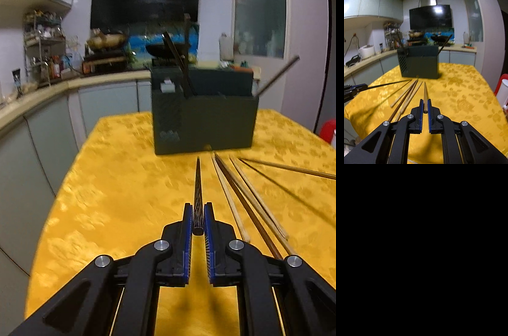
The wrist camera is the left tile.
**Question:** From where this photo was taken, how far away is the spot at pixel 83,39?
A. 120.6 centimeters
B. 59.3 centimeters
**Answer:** A

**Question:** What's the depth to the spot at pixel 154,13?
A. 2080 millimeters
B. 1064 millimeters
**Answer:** B

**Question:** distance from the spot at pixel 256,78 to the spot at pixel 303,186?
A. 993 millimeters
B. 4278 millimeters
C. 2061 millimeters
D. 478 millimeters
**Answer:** A

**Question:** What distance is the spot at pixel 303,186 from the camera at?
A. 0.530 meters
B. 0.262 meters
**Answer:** B

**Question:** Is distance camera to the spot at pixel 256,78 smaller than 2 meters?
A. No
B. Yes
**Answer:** B

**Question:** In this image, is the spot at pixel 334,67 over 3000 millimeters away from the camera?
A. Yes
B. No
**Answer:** B

